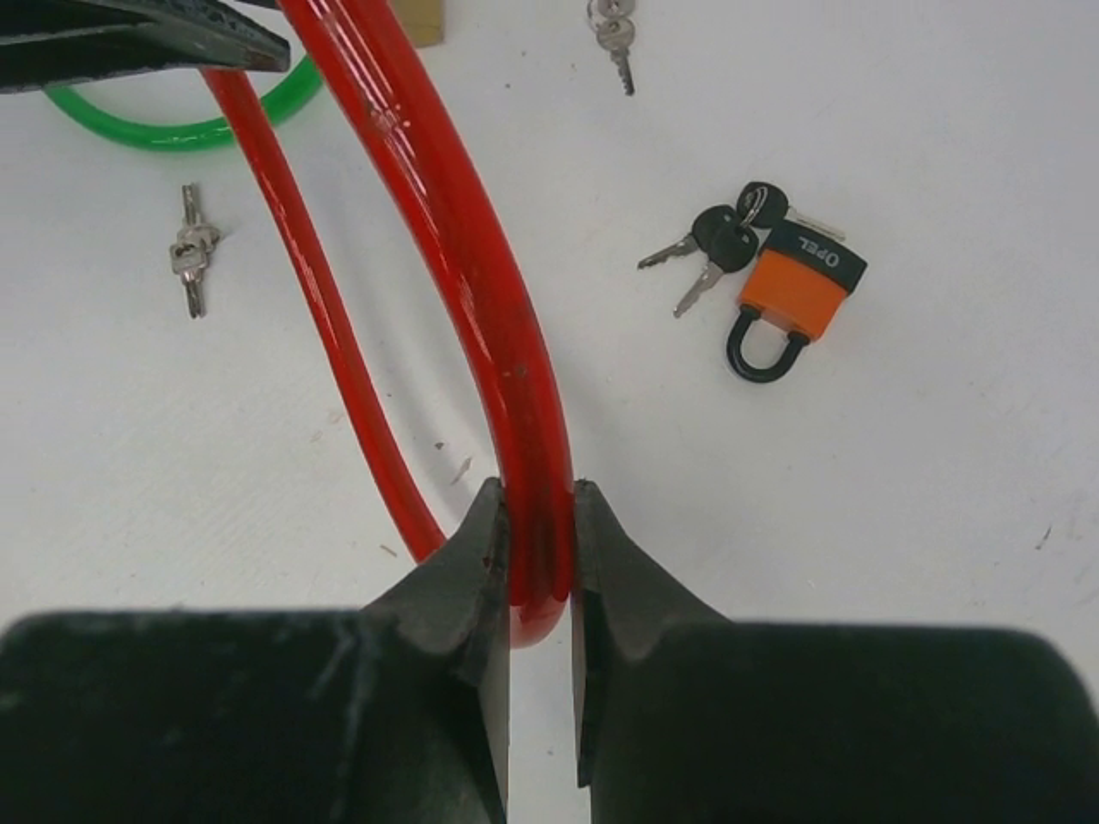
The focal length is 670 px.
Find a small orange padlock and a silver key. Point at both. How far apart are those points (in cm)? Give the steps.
Small orange padlock: at (807, 273), depth ≈ 30.0 cm
Silver key: at (615, 33), depth ≈ 34.6 cm
Difference across the image ≈ 15.8 cm
Depth difference = 34.6 − 30.0 = 4.6 cm
Straight-line distance = √(difference across the image² + depth difference²) = √(15.8² + 4.6²) = 16.5 cm
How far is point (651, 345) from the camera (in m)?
0.321
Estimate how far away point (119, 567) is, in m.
0.318
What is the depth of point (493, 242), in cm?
10.7
